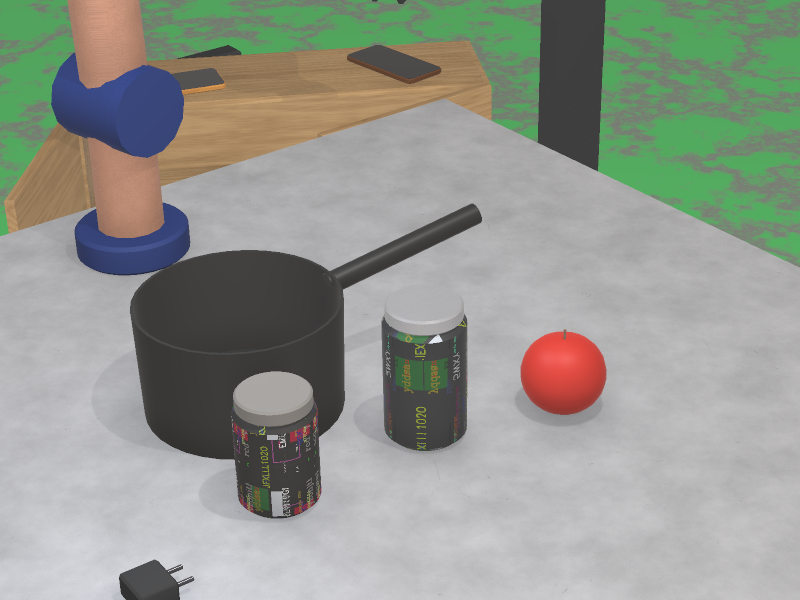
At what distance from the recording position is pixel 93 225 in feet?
6.046

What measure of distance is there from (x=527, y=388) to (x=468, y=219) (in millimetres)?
190

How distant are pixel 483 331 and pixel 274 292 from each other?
226 mm

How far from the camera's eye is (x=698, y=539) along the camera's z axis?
1.380 meters

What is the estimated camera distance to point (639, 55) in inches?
187.54

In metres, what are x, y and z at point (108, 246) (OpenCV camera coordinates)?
(-0.323, -0.059, 1.797)

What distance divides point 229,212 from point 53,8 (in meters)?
3.503

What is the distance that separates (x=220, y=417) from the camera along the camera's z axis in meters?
1.472

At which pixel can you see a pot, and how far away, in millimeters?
(247, 320), 1644 millimeters

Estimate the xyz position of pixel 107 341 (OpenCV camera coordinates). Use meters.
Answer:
(-0.304, 0.043, 1.686)

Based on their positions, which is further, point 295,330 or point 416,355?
point 295,330

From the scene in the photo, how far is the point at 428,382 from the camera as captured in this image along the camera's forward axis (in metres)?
1.458

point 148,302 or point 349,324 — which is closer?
point 148,302

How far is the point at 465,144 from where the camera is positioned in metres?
2.106

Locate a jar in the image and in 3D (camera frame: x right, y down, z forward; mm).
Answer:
(424, 367), at (22, 60, 1450)

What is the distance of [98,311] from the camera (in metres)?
1.741

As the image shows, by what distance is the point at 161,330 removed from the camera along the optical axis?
1595 millimetres

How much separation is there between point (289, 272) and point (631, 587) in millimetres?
486

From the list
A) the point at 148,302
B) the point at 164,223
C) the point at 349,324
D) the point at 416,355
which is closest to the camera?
the point at 416,355
